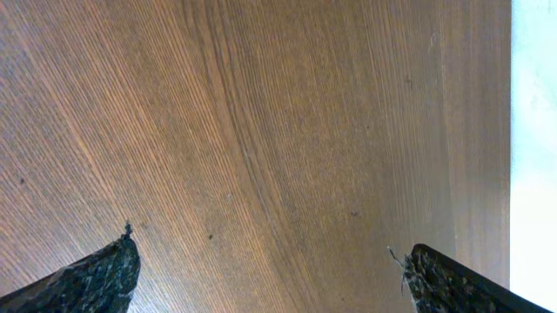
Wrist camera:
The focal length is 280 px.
Range to the point at (x=453, y=163)?
[A] 39.0 cm [B] 19.0 cm [C] 9.3 cm
-> [A] 39.0 cm
Estimate depth: the point at (x=112, y=175).
[A] 13.4 cm [B] 21.0 cm
-> [B] 21.0 cm
If I'm looking through this camera, how far away is the point at (x=109, y=93)?
[A] 12.8 cm [B] 19.8 cm
-> [B] 19.8 cm
Does the point at (x=188, y=271) or the point at (x=42, y=50) sit farther from the camera?
[A] the point at (x=42, y=50) [B] the point at (x=188, y=271)
-> [B] the point at (x=188, y=271)
Is the camera more than 30 cm away from the point at (x=231, y=109)?
[A] No [B] Yes
-> [A] No
At what distance from the camera does the point at (x=177, y=103) appear?
[A] 12.6 cm [B] 21.9 cm
-> [B] 21.9 cm
